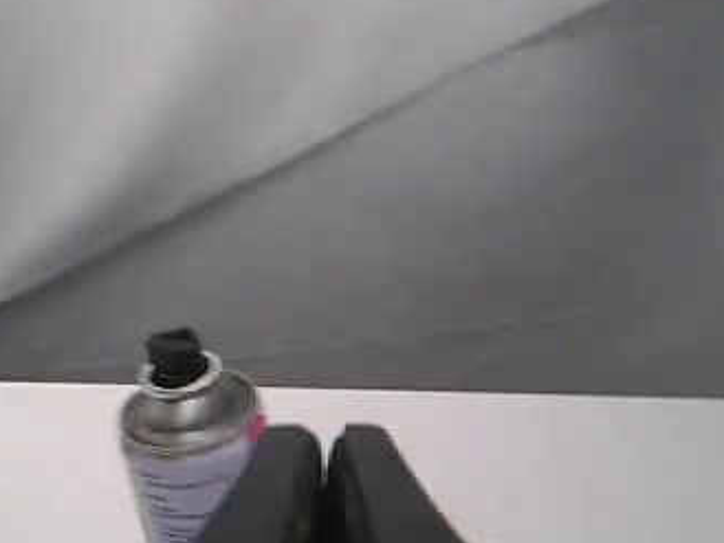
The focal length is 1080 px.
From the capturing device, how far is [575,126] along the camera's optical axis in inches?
35.11

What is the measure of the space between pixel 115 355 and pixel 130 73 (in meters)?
0.290

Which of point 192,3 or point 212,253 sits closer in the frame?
point 192,3

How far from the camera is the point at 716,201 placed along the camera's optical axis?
90.7 centimetres

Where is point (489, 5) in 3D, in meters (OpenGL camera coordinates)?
(0.100, 0.209, -0.857)

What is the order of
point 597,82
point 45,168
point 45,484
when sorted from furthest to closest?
point 45,168 → point 597,82 → point 45,484

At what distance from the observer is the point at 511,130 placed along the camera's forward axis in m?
0.900

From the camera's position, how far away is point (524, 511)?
567 millimetres

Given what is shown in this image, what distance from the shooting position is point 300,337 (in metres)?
1.020

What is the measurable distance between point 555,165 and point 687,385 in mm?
235

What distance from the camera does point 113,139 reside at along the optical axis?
3.115 ft

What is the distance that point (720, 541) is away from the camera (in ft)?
1.762

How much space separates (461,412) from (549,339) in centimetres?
34.0

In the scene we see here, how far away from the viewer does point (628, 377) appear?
97.7 centimetres

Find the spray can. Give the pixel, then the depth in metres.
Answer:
(181, 462), 0.410 metres

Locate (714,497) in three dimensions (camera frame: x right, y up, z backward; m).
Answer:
(0.178, -0.115, -0.566)

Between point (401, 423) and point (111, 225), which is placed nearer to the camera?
point (401, 423)

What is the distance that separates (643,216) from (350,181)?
0.247 meters
